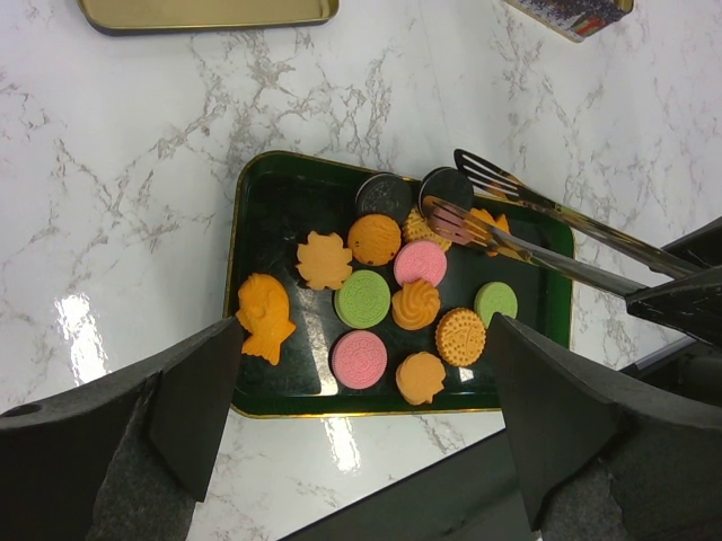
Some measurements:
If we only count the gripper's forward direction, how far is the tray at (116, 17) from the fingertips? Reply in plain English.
The tray at (116, 17): 223 mm.

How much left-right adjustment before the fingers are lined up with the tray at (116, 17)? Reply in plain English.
158 mm left or so.

